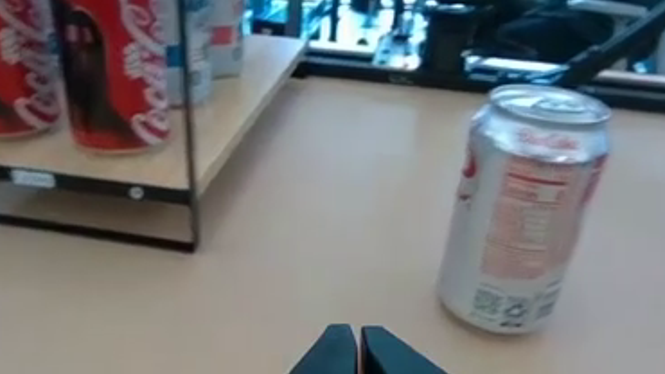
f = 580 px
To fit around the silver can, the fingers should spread 0.062 m.
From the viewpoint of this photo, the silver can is 0.276 m away.
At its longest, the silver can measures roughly 0.131 m.
